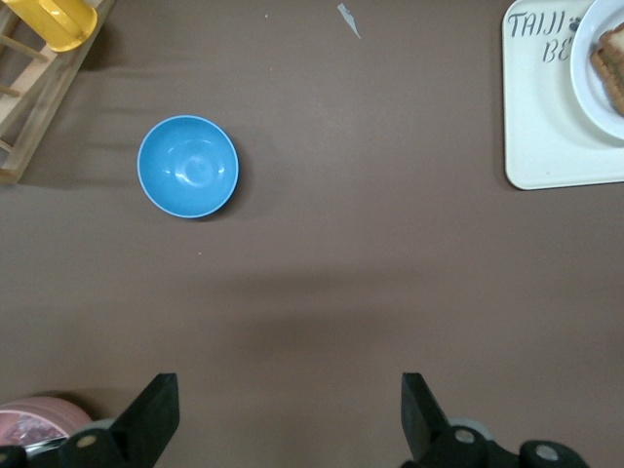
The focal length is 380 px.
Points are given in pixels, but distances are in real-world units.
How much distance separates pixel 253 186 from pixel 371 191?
175 mm

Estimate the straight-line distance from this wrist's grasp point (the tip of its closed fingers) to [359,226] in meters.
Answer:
0.415

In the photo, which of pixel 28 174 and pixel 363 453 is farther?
pixel 363 453

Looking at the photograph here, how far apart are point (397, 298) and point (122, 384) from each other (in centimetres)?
45.3

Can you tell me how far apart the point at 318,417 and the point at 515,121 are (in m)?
0.543

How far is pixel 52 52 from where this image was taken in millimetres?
486

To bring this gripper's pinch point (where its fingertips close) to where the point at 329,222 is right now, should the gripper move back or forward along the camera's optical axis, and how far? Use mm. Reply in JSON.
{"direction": "forward", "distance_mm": 399}

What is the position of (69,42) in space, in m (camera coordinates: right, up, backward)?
(-0.305, 0.243, -0.465)

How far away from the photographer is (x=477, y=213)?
56.3 centimetres

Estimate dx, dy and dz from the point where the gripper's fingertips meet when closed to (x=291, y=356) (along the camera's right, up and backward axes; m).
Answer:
(-0.027, -0.122, -0.424)

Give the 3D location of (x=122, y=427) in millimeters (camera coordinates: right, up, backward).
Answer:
(-59, -58, -114)

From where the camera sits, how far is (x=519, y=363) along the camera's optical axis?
0.593 m

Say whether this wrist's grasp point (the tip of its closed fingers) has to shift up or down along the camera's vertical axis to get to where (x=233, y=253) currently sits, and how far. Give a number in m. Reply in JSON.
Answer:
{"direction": "up", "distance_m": 0.039}

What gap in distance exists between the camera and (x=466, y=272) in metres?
0.574

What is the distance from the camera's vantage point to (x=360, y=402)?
59.9cm

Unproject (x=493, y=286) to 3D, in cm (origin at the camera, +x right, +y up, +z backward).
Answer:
(27.4, -7.4, -57.7)

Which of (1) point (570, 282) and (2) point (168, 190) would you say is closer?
(2) point (168, 190)

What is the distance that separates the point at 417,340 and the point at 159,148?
1.552 ft

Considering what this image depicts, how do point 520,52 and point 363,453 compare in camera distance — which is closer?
point 520,52

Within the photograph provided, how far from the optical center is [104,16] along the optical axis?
51.4 cm

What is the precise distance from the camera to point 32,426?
1.804 ft

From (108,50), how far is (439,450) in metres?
0.630

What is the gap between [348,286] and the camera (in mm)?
575

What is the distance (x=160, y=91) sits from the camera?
0.538 meters

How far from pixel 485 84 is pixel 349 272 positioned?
33.6cm
